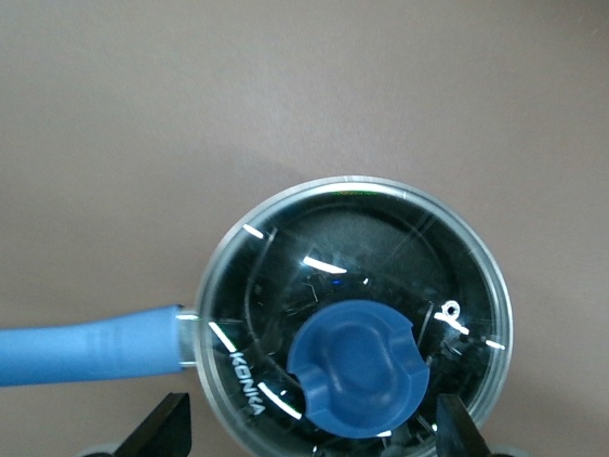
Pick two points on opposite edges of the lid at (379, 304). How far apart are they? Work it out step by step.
Physical span: about 17.9 cm
Edges: (235, 436), (466, 226)
Span in the image = sqrt((466 - 235)^2 + (436 - 226)^2) = 312 px
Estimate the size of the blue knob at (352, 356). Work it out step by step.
Physical span: about 6.4 cm
Edges: (333, 305), (382, 432)
Span in the image = sqrt((382 - 333)^2 + (432 - 305)^2) = 136 px
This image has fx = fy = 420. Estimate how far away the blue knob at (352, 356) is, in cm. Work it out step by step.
Distance from the camera = focal length * physical span / span in the image = 420 * 6.4 / 136 = 19.8 cm
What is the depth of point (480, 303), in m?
0.25
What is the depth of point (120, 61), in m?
0.29
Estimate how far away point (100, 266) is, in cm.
30.7
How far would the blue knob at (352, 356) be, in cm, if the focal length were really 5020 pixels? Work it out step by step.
Distance from the camera = focal length * physical span / span in the image = 5020 * 6.4 / 136 = 236.2 cm
